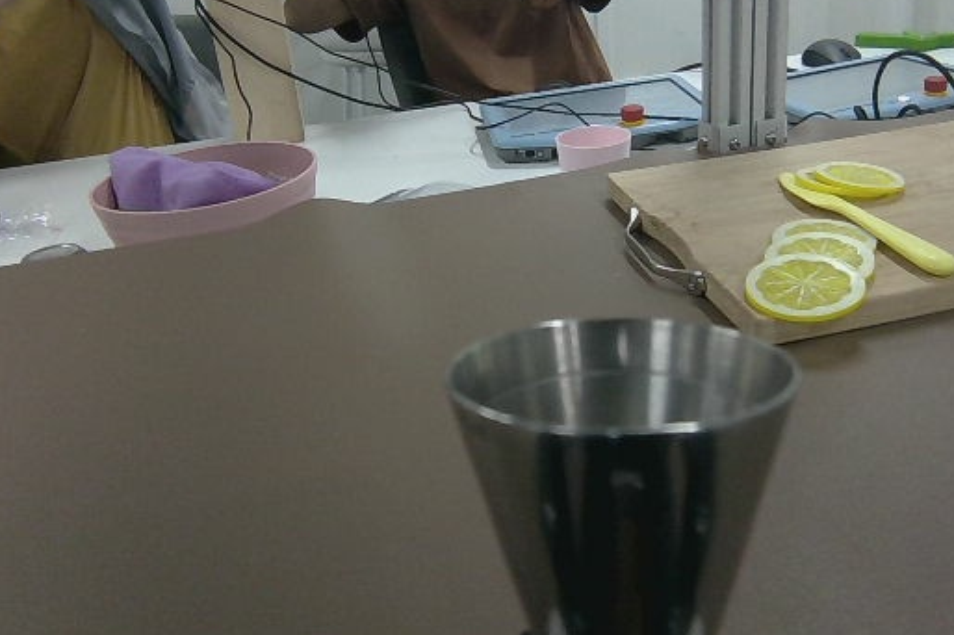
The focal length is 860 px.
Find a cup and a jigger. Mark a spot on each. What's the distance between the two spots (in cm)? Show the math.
Cup: at (583, 145), depth ≈ 88.7 cm
Jigger: at (620, 437), depth ≈ 12.3 cm
Difference in the image plane ≈ 10.6 cm
Depth difference = 88.7 − 12.3 = 76.4 cm
Straight-line distance = √(difference in the image plane² + depth difference²) = √(10.6² + 76.4²) = 77.1 cm
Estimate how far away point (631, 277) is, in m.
0.513
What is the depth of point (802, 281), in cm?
43.9
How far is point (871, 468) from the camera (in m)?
0.342
